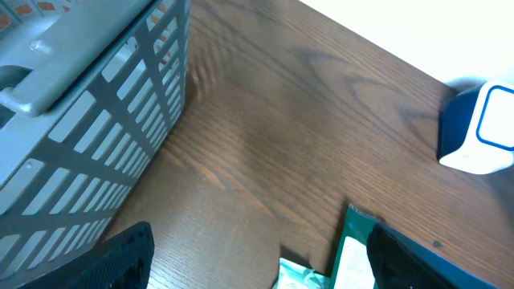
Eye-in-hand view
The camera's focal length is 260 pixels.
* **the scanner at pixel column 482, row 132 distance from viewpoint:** 36.3 centimetres
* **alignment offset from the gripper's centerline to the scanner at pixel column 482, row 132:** 31.4 centimetres to the right and 7.3 centimetres down
